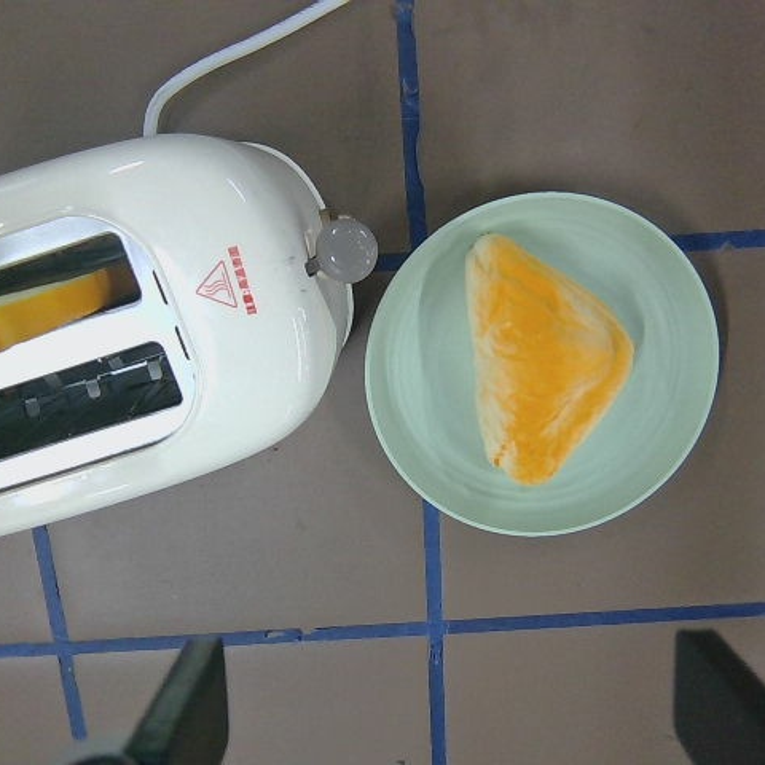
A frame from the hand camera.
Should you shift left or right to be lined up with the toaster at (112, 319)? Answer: From the hand's current position, the toaster at (112, 319) is to the left.
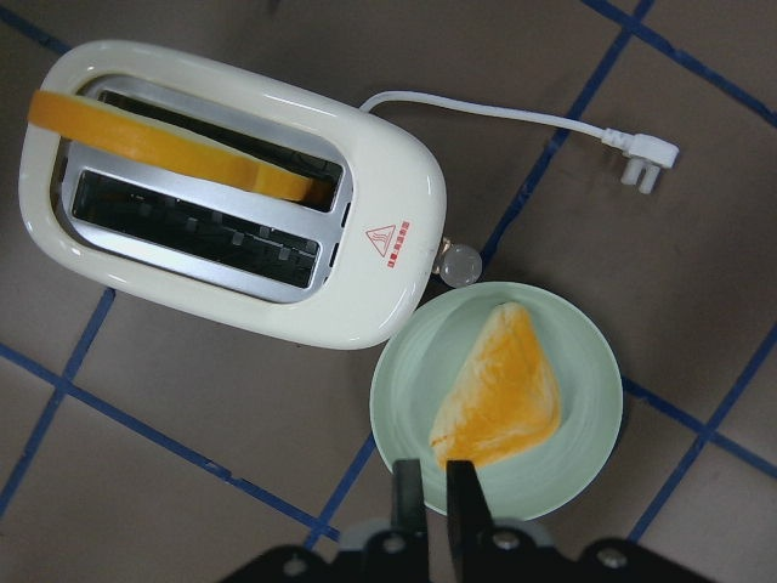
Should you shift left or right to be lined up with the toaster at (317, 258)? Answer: From the hand's current position, the toaster at (317, 258) is to the left.
